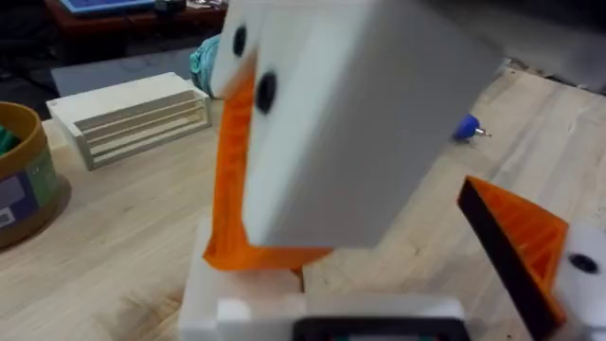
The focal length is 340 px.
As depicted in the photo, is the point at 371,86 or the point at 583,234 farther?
the point at 583,234

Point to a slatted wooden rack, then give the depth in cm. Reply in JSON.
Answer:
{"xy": [133, 114], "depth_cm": 47.6}

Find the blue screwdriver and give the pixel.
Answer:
(466, 125)

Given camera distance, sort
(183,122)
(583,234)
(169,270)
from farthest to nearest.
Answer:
(183,122), (169,270), (583,234)

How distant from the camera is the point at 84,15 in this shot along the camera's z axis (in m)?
1.249

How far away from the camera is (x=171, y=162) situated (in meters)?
0.463

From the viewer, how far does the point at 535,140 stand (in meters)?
0.583

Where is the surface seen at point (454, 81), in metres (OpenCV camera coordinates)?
(0.032, -0.019, 0.072)

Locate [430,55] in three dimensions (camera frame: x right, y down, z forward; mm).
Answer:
(25, -23, 67)

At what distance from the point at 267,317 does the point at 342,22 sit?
0.252 ft

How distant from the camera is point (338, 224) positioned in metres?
0.087

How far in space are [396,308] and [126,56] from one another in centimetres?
158.5

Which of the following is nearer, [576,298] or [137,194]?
[576,298]

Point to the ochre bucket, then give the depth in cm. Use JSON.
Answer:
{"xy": [19, 180], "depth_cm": 31.1}

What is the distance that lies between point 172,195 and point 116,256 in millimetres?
97

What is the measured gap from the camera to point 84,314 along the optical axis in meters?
0.291

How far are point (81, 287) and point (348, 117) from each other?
33.6 cm

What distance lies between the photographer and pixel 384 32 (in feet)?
0.202

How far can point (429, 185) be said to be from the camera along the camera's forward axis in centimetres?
46.6

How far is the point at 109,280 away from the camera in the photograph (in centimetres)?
31.8
